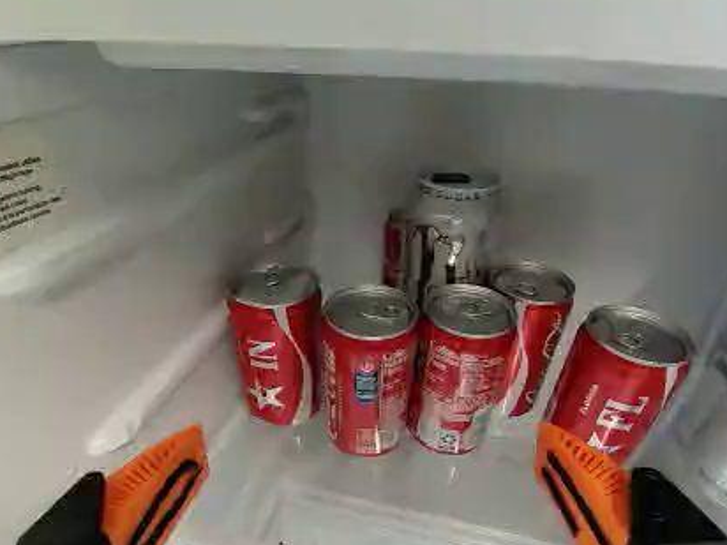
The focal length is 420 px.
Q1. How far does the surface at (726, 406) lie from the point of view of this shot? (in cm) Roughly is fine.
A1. 24 centimeters from the camera.

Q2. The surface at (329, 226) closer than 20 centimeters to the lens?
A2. no

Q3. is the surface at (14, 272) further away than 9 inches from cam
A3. no

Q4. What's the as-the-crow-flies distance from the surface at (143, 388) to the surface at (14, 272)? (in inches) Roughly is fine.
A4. I'd say 3 inches.

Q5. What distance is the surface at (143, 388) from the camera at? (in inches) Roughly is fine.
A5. 8 inches.

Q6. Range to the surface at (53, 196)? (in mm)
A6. It's roughly 161 millimeters from the lens.

